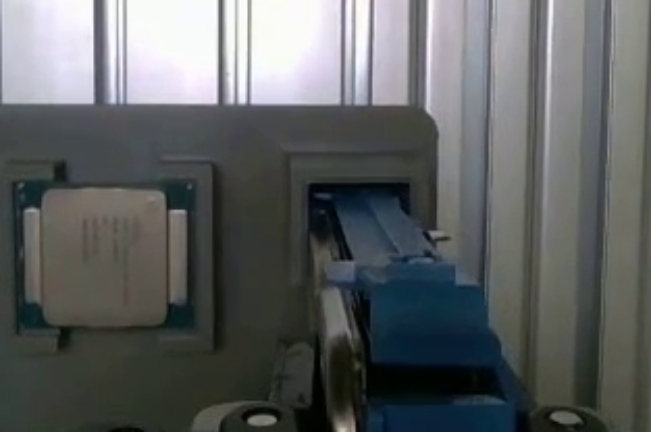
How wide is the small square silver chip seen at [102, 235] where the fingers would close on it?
About 3.8 cm.
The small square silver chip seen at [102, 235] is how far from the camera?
About 24.6 cm.
